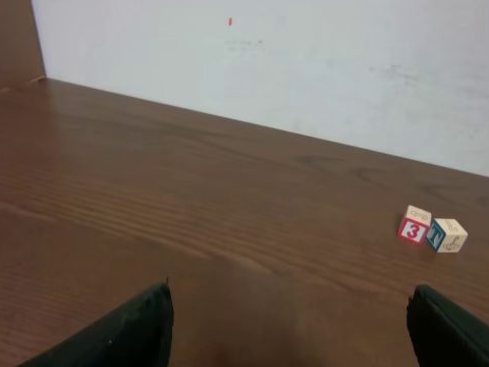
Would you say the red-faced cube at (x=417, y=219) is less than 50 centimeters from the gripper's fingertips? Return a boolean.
True
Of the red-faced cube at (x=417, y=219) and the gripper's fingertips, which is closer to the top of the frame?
The red-faced cube at (x=417, y=219)
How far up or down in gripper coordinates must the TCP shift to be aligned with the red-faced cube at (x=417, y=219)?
Down by 13.8 centimeters
